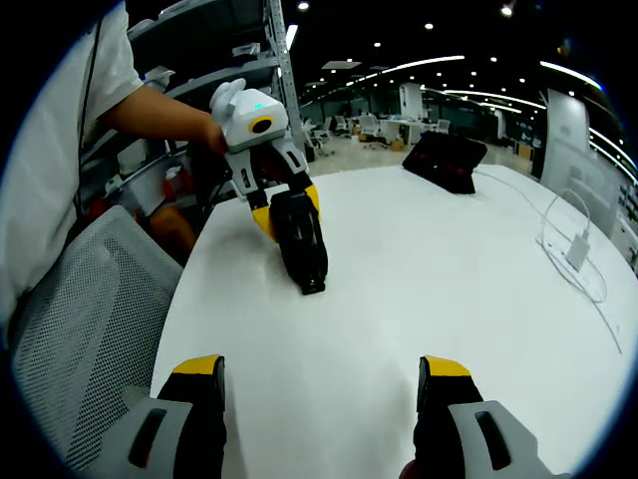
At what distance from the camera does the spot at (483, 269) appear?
8 inches

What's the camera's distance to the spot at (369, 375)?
5 inches

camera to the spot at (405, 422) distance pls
4 inches

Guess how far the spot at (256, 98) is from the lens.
7 inches

